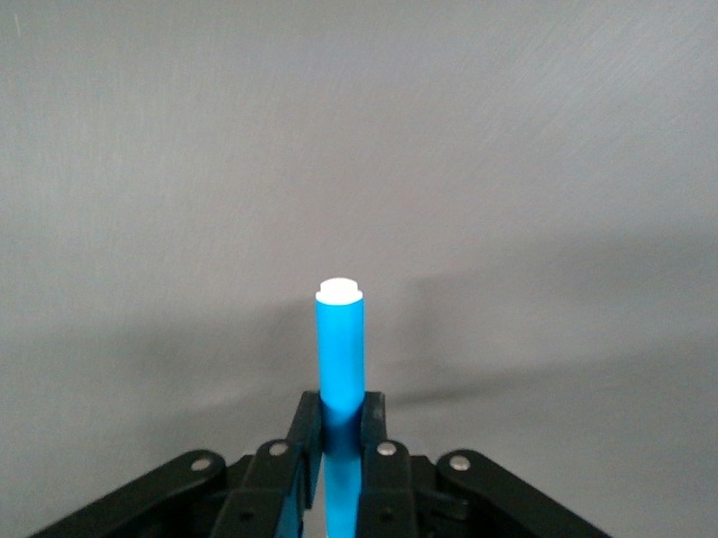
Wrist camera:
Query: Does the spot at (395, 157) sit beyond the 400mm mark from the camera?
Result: No.
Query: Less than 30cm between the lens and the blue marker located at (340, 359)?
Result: Yes.
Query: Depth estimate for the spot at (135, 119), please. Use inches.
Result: 7.7in.
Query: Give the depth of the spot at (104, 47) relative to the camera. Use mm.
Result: 191mm.
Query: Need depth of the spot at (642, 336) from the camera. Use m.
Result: 0.205m.
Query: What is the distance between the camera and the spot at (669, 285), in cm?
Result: 20.1cm.
